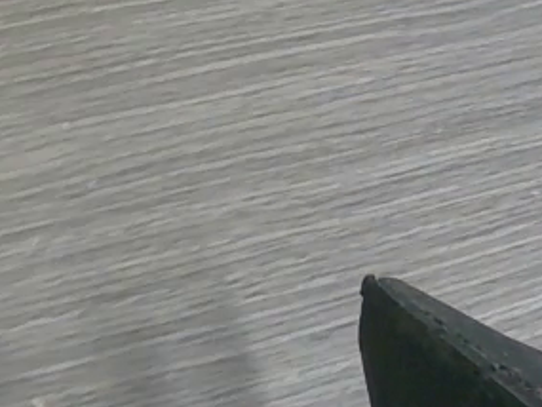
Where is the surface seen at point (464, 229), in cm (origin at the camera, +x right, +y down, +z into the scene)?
(5.2, 0.7, 24.0)

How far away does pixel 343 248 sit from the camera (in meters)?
0.23

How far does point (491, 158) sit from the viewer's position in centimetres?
25.3

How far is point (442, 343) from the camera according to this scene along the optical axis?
0.383 ft

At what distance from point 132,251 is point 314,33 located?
9.4cm

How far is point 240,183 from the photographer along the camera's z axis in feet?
0.75

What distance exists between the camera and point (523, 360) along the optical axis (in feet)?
0.35

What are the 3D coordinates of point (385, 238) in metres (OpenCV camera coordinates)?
(0.030, 0.010, 0.232)

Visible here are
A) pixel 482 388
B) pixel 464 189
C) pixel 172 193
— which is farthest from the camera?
pixel 464 189

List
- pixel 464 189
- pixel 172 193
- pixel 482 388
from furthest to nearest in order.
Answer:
pixel 464 189 → pixel 172 193 → pixel 482 388

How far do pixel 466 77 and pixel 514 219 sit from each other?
1.90 inches

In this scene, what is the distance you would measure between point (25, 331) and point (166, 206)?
1.99 inches

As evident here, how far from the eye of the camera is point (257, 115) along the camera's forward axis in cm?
24.0

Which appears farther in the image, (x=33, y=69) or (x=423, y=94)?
(x=423, y=94)

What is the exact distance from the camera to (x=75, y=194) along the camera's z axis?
0.21m

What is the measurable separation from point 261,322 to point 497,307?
0.212 feet

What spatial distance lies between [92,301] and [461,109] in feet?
0.41

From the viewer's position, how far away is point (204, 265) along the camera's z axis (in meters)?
0.21

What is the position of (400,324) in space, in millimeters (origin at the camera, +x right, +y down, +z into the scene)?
(19, 19, 134)

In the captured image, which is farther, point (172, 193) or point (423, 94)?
point (423, 94)

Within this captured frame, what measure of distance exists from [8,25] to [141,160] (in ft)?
0.19

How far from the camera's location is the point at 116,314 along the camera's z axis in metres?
0.20

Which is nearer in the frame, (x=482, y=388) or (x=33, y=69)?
(x=482, y=388)
